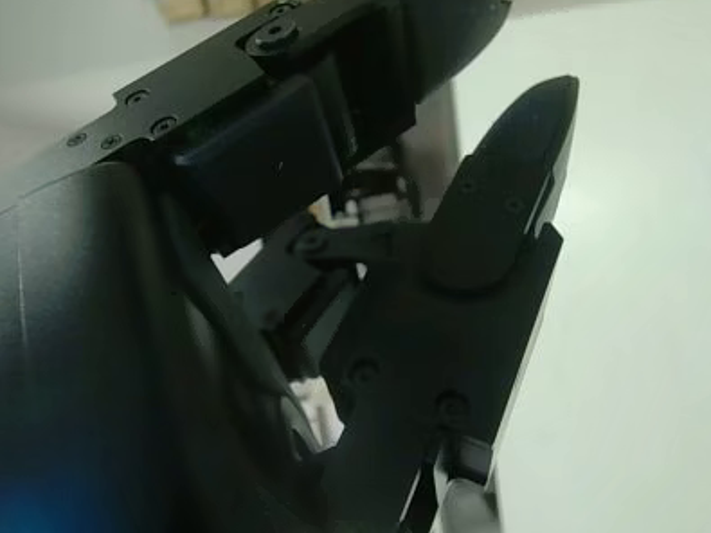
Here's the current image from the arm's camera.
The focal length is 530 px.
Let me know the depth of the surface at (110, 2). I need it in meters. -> 2.751 meters
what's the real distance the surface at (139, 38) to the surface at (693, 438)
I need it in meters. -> 3.156 meters
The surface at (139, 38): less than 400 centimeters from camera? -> yep
